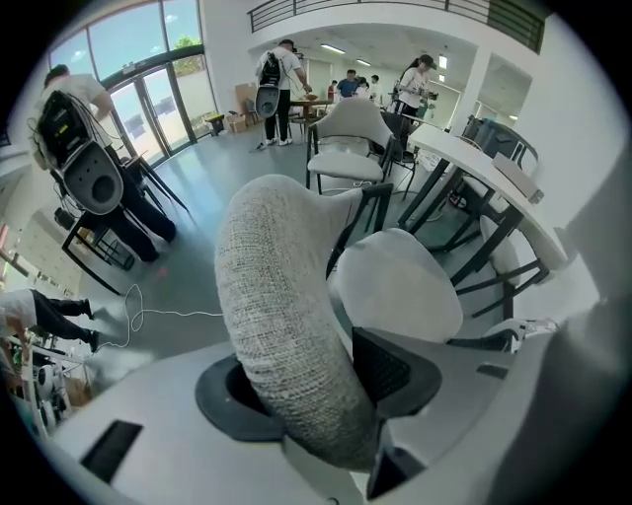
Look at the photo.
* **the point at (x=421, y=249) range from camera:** 477 mm
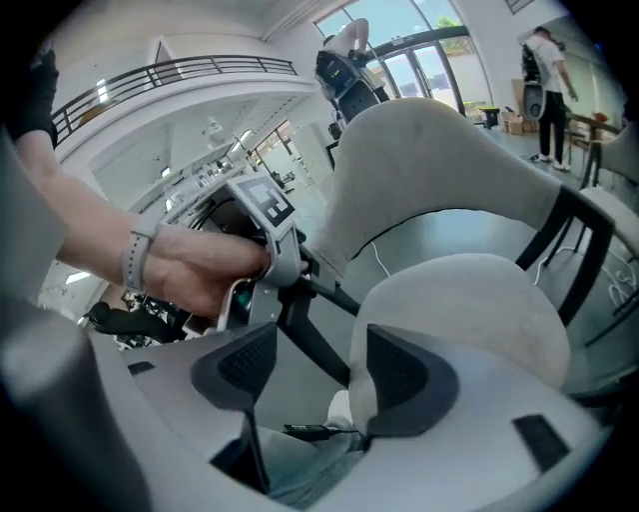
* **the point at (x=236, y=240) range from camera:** 106 mm
